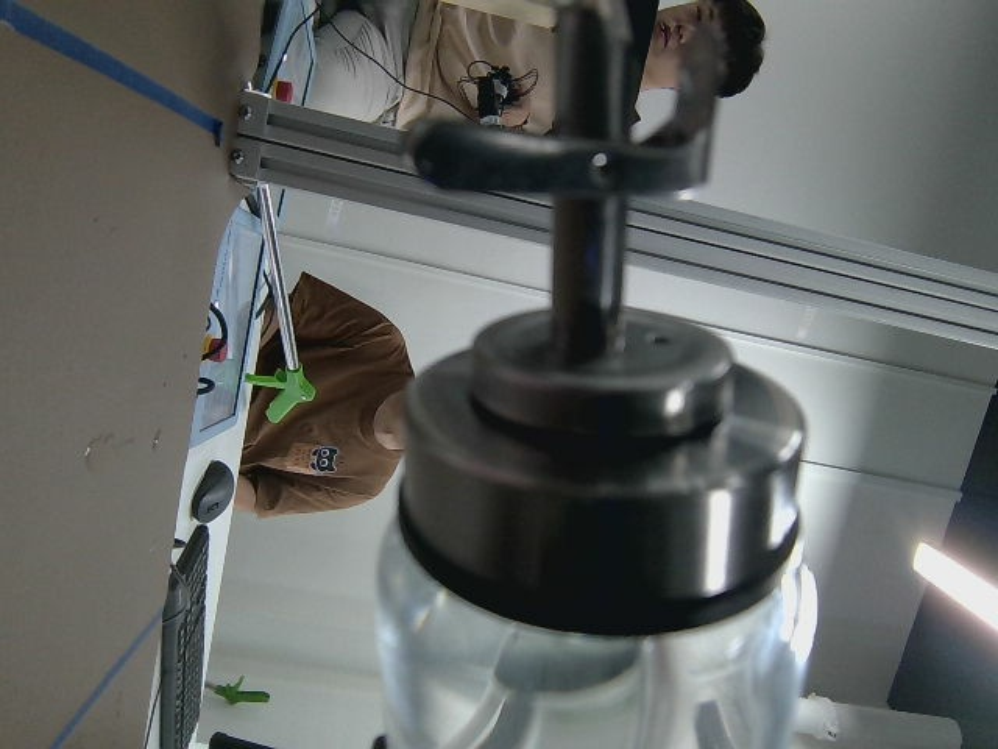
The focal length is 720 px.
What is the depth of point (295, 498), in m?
1.653
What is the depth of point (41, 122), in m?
0.300
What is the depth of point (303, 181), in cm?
54.9
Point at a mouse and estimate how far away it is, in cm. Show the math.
Pixel: (212, 495)
Endpoints: (200, 519), (228, 467)
Span in the image = √((228 - 200)² + (519 - 467)²) = 59 px
True span ≈ 8.8 cm
Depth = focal length × true span / span in the image = 720 × 8.8 / 59 = 107.4 cm
